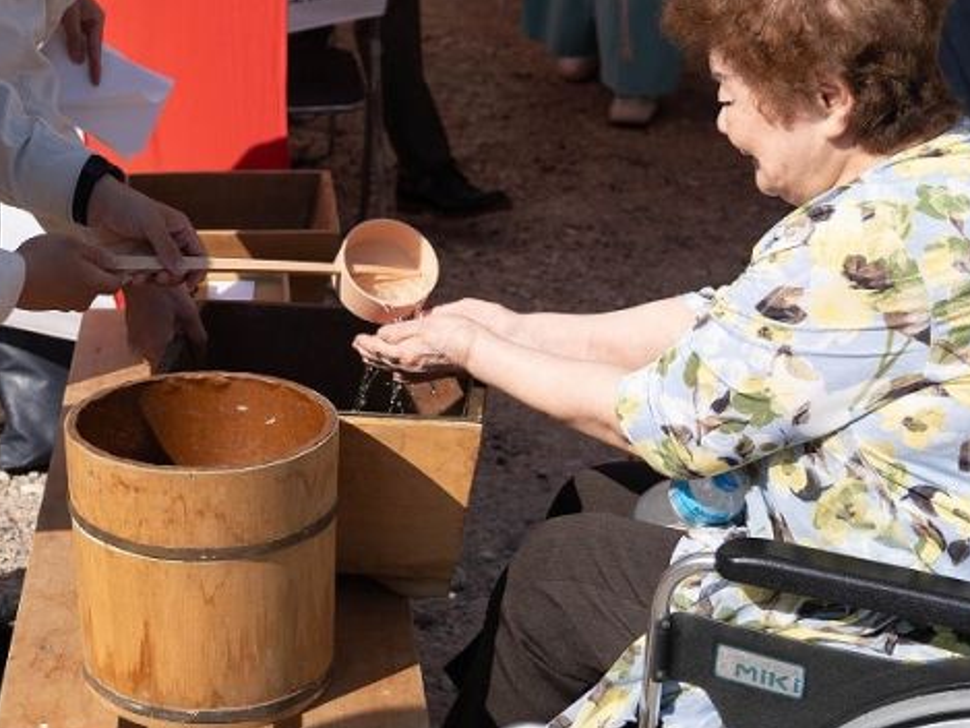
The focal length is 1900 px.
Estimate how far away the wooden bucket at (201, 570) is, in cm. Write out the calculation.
Opposite edges: (201, 371), (201, 723)
Real size ~ 36.3 cm
Size in the image = 723 - 371 = 352 px
Depth = focal length * real size / size in the image = 1900 * 36.3 / 352 = 195.9 cm
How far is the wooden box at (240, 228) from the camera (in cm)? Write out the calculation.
Opposite edges: (133, 181), (335, 181)
Real size ~ 35.7 cm
Size in the image = 335 - 133 = 202 px
Depth = focal length * real size / size in the image = 1900 * 35.7 / 202 = 335.8 cm
